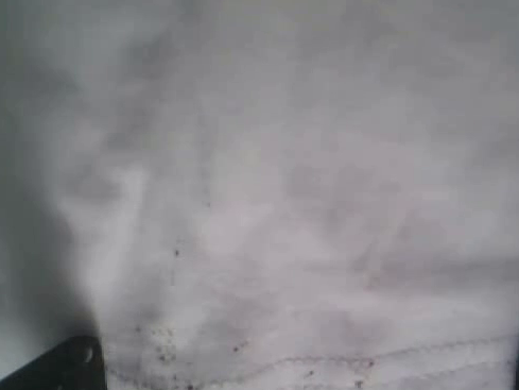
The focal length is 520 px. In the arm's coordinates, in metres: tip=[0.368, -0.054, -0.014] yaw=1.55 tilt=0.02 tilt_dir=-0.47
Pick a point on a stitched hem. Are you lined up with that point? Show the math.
Stitched hem: pixel (314, 387)
Spot straight below the gripper: (308, 372)
Error right in the picture: about 0.001 m
Error up in the picture: about -0.002 m
Picture right, in the arm's axes = (cos(yaw), sin(yaw)) = (cos(1.55), sin(1.55)) = (0.021, 1.000)
Picture up, in the arm's axes = (-sin(yaw), cos(yaw)) = (-1.000, 0.021)
Move = error right * picture right + error up * picture up = 0.001 * (0.021, 1.000) + (-0.002) * (-1.000, 0.021) = (0.002, 0.001) m
New position = tip + move = (0.368, -0.054) + (0.002, 0.001) = (0.370, -0.053) m
Distance to move = sqrt(0.002^2 + 0.001^2) = 0.002 m
Lined up (within 0.02 m)? 0.002 < 0.02, so yes
